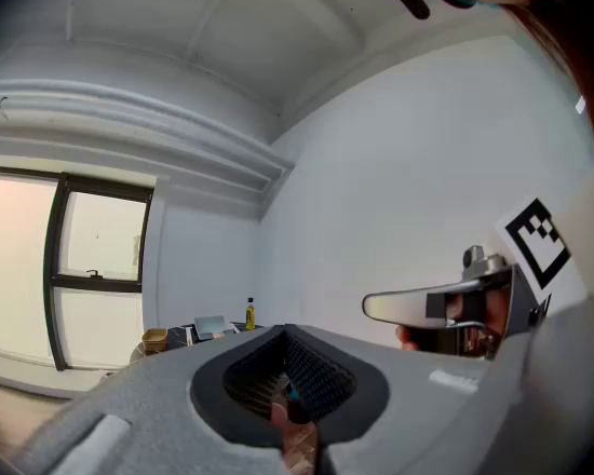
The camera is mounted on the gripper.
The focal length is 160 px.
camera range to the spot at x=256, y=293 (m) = 1.59
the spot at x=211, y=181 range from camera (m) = 1.43
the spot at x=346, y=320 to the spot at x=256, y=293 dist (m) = 1.00
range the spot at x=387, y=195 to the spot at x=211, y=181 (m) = 1.48
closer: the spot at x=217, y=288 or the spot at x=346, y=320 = spot at x=346, y=320
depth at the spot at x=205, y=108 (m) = 1.31
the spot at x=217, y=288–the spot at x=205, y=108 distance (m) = 1.83
